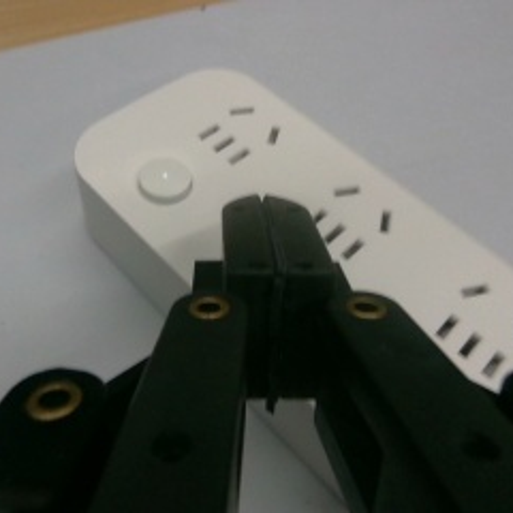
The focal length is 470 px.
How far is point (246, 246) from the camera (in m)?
0.089
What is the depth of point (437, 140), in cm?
19.9
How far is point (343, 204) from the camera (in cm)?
12.8
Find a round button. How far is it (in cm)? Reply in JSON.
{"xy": [163, 176], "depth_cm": 12.6}
